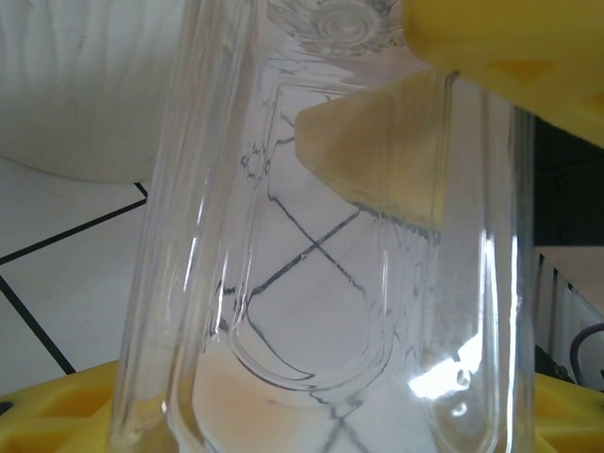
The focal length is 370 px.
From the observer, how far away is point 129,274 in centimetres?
22.7

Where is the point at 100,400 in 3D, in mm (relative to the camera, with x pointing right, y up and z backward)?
(-38, -33, -70)

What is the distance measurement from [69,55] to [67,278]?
11.7 cm

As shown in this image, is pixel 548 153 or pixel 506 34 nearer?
pixel 506 34

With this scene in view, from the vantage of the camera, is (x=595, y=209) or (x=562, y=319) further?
(x=562, y=319)

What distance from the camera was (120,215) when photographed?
24.5 cm

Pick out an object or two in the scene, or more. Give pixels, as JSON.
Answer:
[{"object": "clear bottle", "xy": [321, 283]}]

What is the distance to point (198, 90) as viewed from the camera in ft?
0.657

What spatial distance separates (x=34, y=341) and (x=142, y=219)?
0.314 feet

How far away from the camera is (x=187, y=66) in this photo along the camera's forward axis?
18.6 cm

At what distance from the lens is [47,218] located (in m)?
0.220

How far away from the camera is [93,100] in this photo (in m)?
0.189

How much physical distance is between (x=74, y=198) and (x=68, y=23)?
0.373 feet

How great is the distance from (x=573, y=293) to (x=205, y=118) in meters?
0.598

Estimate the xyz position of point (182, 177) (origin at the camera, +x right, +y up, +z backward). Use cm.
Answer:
(-7.3, 3.1, -23.0)

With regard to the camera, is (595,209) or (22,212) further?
(22,212)

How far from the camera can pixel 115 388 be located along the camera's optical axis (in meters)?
0.069

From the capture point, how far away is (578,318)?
1.698 feet
